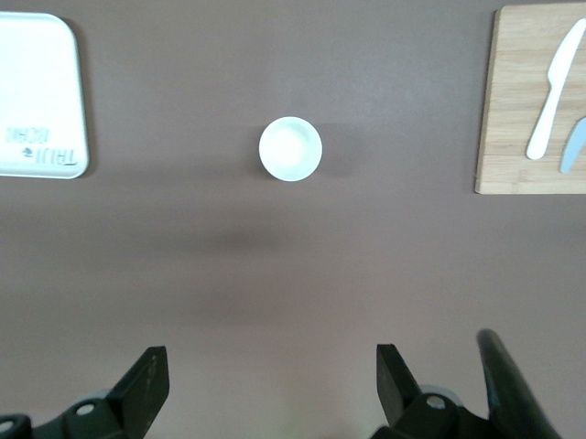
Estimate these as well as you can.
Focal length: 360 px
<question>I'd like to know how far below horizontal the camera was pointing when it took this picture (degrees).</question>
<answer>75°</answer>
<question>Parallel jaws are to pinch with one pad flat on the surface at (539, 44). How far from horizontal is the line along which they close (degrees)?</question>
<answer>89°</answer>
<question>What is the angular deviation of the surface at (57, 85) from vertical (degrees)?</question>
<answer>89°</answer>
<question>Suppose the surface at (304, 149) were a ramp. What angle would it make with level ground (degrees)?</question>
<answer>10°</answer>
